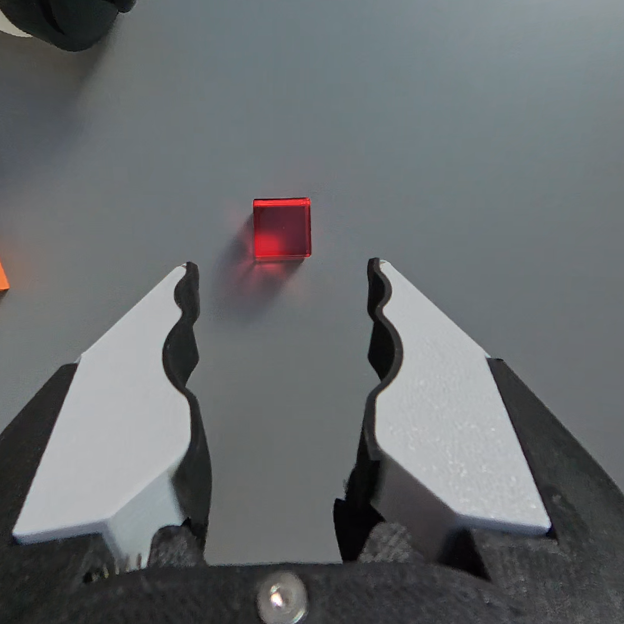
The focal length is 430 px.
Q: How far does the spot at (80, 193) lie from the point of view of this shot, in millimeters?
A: 191 millimeters.
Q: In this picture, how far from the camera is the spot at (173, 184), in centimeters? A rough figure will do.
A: 19 centimeters.
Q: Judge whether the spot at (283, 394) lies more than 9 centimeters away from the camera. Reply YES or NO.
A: YES.
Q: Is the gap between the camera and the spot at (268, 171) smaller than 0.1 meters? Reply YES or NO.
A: NO.
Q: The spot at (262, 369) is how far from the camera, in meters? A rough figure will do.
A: 0.21 meters.
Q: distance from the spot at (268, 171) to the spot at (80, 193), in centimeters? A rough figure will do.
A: 9 centimeters.
